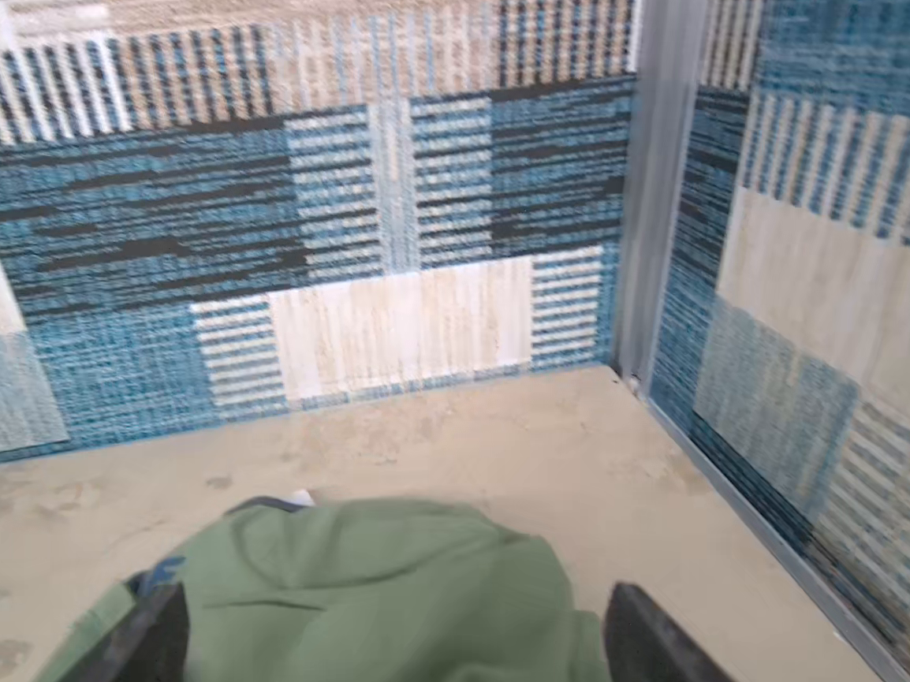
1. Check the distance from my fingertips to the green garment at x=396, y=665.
The green garment is 9.2 centimeters away.
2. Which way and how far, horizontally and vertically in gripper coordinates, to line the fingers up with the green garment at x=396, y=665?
You'd move 0.2 centimeters to the right and 8.1 centimeters down.
